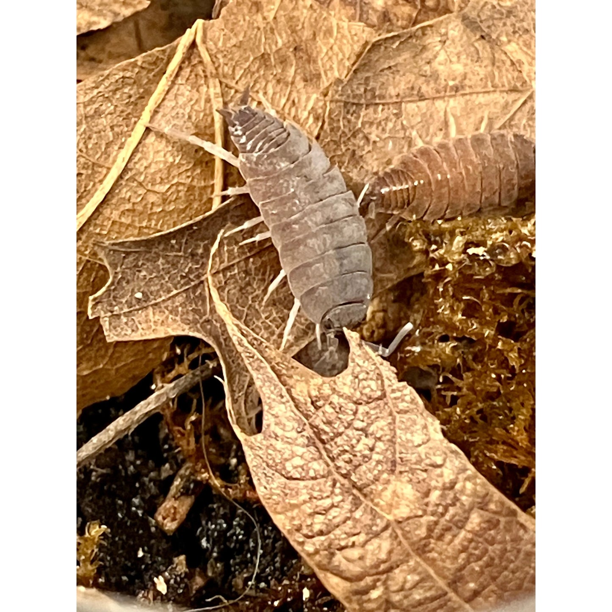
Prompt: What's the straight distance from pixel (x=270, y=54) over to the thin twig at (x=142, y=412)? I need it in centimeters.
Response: Roughly 1.8 cm.

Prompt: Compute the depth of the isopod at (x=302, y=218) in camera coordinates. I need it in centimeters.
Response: It's 5.0 cm away.

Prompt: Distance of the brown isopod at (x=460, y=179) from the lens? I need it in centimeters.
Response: The depth is 5.0 cm.

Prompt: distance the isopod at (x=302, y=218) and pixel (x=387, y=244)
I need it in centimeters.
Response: ~0.4 cm

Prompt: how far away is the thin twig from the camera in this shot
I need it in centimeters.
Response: About 5.2 cm.

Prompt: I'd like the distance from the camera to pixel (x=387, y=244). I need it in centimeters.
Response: 5.1 cm or so.

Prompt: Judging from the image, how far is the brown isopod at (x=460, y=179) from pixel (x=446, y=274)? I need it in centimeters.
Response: About 0.4 cm apart.

